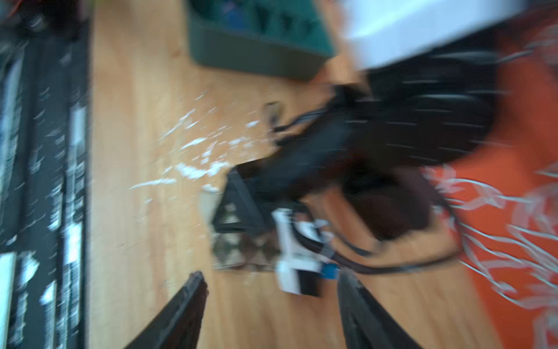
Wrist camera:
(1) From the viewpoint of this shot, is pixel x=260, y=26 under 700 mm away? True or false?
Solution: true
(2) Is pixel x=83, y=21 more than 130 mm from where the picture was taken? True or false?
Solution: true
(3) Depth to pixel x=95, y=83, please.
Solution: 264 mm
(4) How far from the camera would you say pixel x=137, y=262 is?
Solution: 219 mm
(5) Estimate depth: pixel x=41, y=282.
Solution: 187 mm
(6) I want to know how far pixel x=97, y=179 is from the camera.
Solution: 229 mm
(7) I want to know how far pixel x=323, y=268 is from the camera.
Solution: 200 mm
